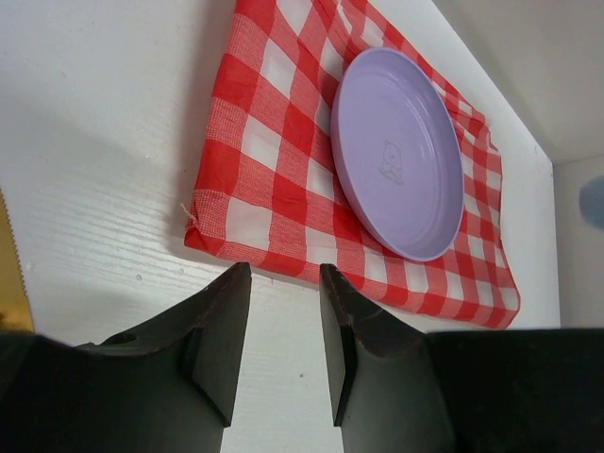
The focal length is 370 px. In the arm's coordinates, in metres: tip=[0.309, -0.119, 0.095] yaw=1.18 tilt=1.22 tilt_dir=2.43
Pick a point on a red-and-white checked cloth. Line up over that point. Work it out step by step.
Red-and-white checked cloth: pixel (269, 208)
Where the gripper would land: (192, 285)
Gap right in the picture ≈ 0.038 m
Gap up in the picture ≈ 0.049 m
Picture right, in the arm's axes = (cos(yaw), sin(yaw)) = (cos(1.18), sin(1.18)) = (0.381, 0.925)
Picture up, in the arm's axes = (-sin(yaw), cos(yaw)) = (-0.925, 0.381)
Move = gap right × picture right + gap up × picture up = 0.038 × (0.381, 0.925) + 0.049 × (-0.925, 0.381) = (-0.031, 0.054) m
Goal = tip + move = (0.309, -0.119) + (-0.031, 0.054) = (0.278, -0.065) m
Distance to move = √((-0.031)² + 0.054²) = 0.062 m
Lined up already (within 0.02 m)? 0.062 ≥ 0.02, so no
